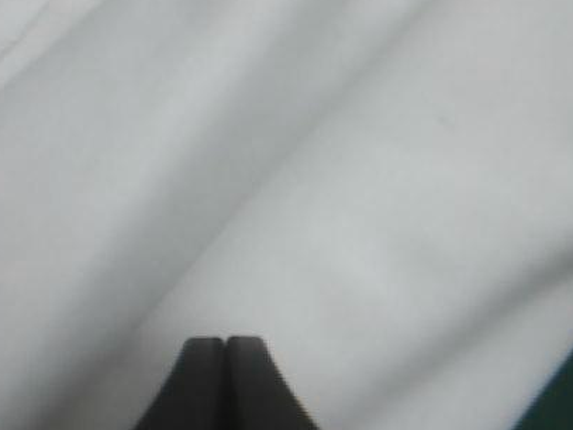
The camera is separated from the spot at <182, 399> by 93mm.
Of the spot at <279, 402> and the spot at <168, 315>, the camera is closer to the spot at <279, 402>.
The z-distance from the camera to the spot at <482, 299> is 179mm.
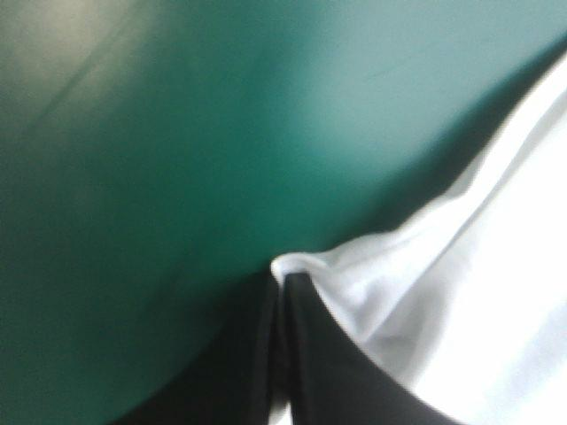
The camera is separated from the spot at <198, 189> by 111mm.
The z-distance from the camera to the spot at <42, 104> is 102mm.
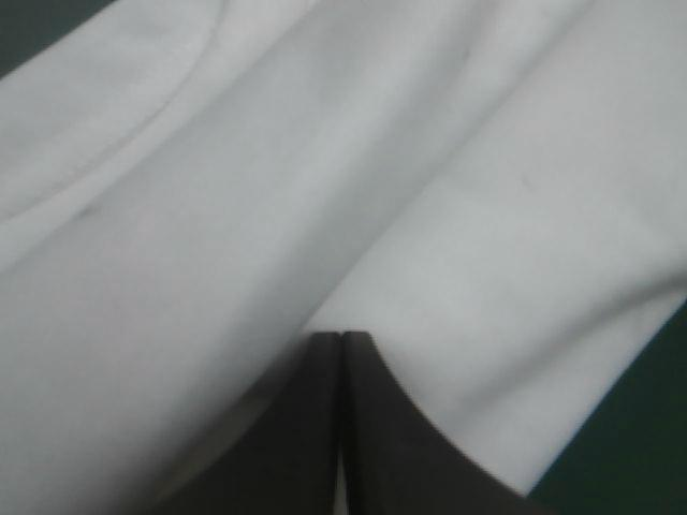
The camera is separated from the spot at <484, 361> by 135mm.
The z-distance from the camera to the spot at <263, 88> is 122mm.
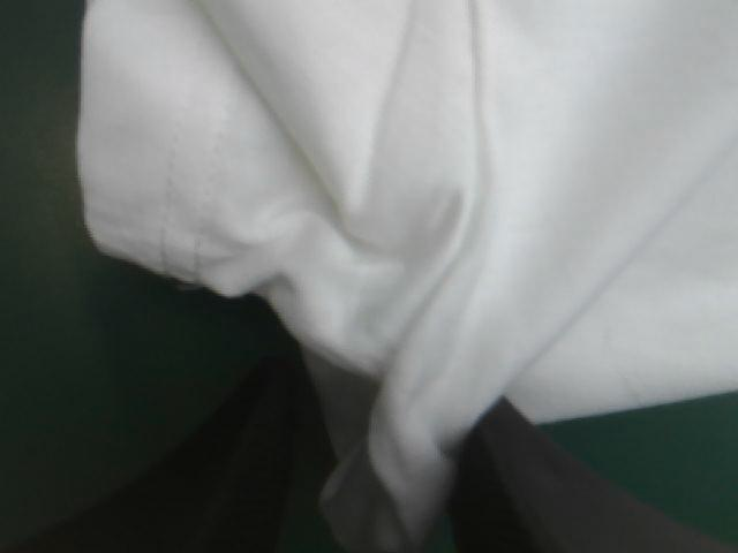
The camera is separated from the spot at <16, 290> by 109mm.
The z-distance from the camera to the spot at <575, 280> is 104mm.
